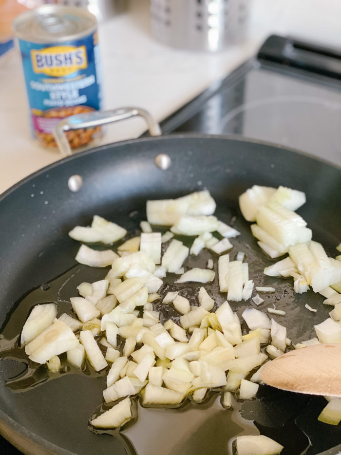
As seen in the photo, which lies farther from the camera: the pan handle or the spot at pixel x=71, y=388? pan handle
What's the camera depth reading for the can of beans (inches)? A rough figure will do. 23
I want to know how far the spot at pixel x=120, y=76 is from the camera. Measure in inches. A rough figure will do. 29
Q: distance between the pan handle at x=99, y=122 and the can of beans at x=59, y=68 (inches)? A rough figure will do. 2
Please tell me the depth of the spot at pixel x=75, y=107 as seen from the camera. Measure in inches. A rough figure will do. 24
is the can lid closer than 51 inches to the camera yes
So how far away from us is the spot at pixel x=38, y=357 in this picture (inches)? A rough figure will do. 19
